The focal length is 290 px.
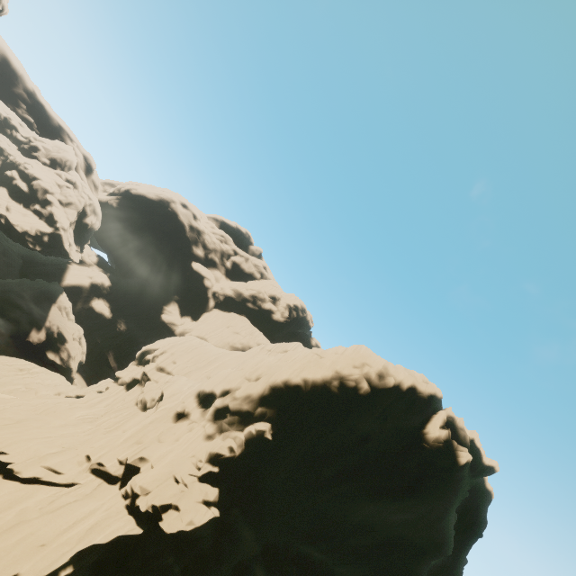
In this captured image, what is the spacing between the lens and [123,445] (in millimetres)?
21781

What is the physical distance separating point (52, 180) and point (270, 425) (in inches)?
2766

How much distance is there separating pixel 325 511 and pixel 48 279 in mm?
81598

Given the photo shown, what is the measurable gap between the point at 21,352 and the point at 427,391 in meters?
61.6

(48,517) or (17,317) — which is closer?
(48,517)

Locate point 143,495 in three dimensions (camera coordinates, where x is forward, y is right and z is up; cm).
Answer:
(1773, -889, -1277)

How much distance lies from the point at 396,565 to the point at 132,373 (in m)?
36.0

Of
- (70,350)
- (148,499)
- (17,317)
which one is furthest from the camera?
(70,350)

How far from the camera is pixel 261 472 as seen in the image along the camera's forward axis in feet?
65.0

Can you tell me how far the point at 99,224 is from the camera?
233ft

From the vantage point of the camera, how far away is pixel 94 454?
2009 centimetres

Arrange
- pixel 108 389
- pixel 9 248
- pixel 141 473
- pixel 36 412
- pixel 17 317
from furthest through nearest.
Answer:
pixel 9 248
pixel 17 317
pixel 108 389
pixel 36 412
pixel 141 473

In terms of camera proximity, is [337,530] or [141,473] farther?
[337,530]

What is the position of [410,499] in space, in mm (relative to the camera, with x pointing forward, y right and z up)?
(19797, 8445, -14507)

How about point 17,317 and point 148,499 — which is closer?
point 148,499

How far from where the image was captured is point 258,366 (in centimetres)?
2642

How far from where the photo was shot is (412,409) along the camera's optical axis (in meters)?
23.4

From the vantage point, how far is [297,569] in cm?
2188

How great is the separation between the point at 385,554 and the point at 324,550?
4586 mm

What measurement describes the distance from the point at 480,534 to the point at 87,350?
3482 inches

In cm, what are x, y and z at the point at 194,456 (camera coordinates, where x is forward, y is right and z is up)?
(2127, -688, -1246)

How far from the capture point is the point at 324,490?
2138 centimetres

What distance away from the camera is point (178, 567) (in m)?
16.6
